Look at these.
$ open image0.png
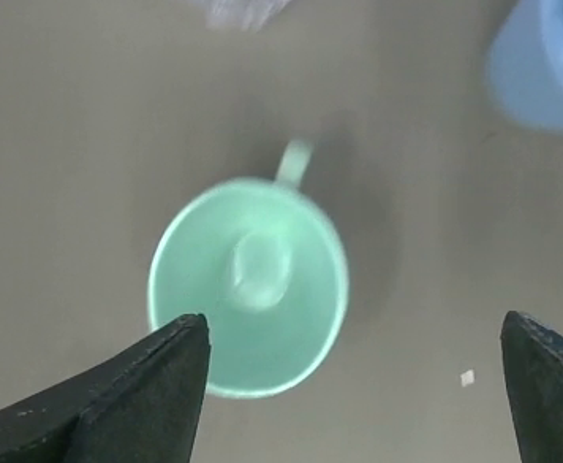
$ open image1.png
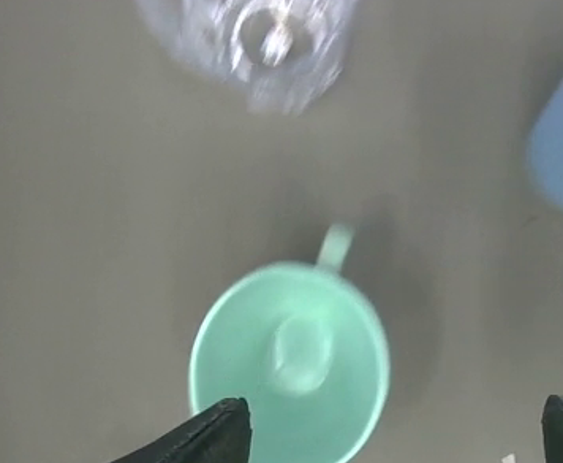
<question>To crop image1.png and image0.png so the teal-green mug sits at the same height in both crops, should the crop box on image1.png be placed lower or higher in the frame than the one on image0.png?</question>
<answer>Lower</answer>
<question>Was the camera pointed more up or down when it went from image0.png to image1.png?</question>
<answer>Up</answer>
